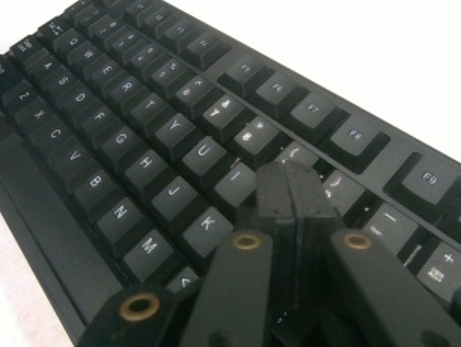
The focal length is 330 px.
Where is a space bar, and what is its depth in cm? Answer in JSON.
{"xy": [86, 278], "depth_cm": 10.9}
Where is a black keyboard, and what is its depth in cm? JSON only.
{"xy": [122, 121], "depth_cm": 14.5}
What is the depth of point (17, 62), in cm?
18.0
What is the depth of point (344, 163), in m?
0.115
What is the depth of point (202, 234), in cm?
10.7
